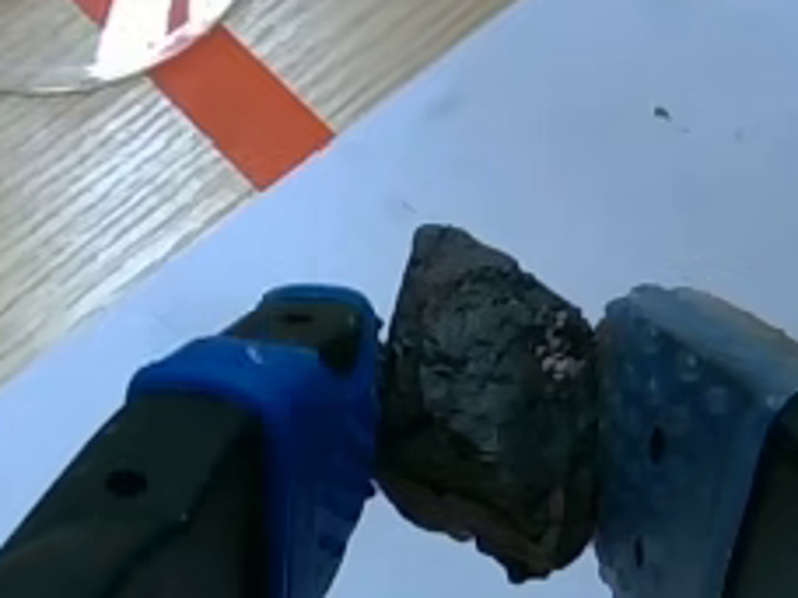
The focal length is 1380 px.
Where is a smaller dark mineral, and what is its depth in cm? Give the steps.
Position in the image: (484, 361)
Endpoints: (383, 402), (596, 402)
Span in pixels = 596 - 383 = 213 px
Real span: about 2.3 cm
Distance from the camera = focal length * real span / span in pixels = 1380 * 2.3 / 213 = 14.9 cm
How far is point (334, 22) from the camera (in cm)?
28.7
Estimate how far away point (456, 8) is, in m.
0.29
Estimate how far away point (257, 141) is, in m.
0.27
